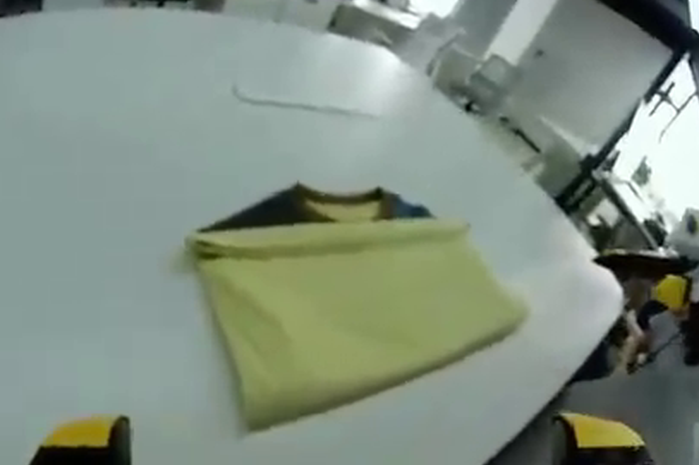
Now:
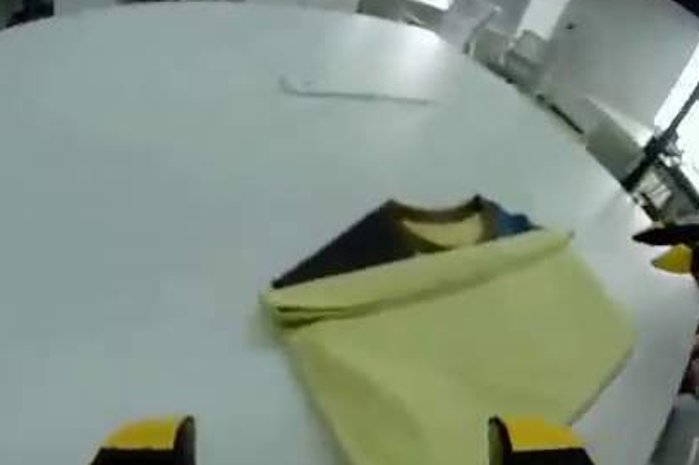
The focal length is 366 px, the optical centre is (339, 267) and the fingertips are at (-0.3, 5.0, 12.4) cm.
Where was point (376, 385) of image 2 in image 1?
[266, 313]
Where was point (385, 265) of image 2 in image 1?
[282, 226]
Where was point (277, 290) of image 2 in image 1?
[199, 233]
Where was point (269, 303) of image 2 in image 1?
[191, 239]
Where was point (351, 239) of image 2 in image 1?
[260, 208]
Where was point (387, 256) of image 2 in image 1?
[286, 221]
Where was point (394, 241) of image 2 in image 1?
[295, 212]
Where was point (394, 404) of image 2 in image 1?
[278, 328]
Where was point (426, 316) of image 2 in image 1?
[310, 265]
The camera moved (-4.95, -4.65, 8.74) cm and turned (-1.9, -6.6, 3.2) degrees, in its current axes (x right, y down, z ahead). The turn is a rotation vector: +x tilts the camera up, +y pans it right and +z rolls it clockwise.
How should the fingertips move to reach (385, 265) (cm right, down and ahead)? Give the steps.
Same point in image 1: (282, 226)
Lens distortion: small
Corrected for the turn = (282, 226) rotated by (1.9, 6.6, -3.2) degrees = (322, 216)
Parallax in x = 322 - 385 = -63 px
Pixels from centre = 322 - 339 = -17 px
Depth = (focal length * move right - pixels from centre * move ahead) / parallax = (366 * (-4.95) - (-17) * 8.74) / (-63) = (-1811.7 - (-148.58)) / (-63) = -1663.12 / (-63) = 26.4 cm
Right of the camera = (x - centre x) * depth / focal length = (385 - 339) * 26.4 / 366 = 3.3 cm
Down from the camera = (y - centre y) * depth / focal length = (265 - 267) * 26.4 / 366 = -0.1 cm
Offset = (right, down, depth) - fingertips = (3.3, -0.1, 26.4) - (-0.3, 5.0, 12.4) = (3.6, -5.1, 14.0) cm
Between the fingers? no
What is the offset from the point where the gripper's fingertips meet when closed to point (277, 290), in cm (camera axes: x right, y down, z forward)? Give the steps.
Same point in image 1: (199, 233)
Lens distortion: small
Corrected for the turn = (199, 233) rotated by (1.9, 6.6, -3.2) degrees = (243, 229)
Parallax in y = 229 - 290 = -61 px
Pixels from centre = 229 - 267 = -38 px
Depth = (focal length * move down - pixels from centre * move ahead) / parallax = (366 * (-4.65) - (-38) * 8.74) / (-61) = (-1701.9 - (-332.12)) / (-61) = -1369.78 / (-61) = 22.5 cm
Right of the camera = (x - centre x) * depth / focal length = (277 - 339) * 22.5 / 366 = -3.8 cm
Down from the camera = (y - centre y) * depth / focal length = (290 - 267) * 22.5 / 366 = 1.4 cm
Offset = (right, down, depth) - fingertips = (-3.8, 1.4, 22.5) - (-0.3, 5.0, 12.4) = (-3.5, -3.6, 10.1) cm
Between the fingers? no
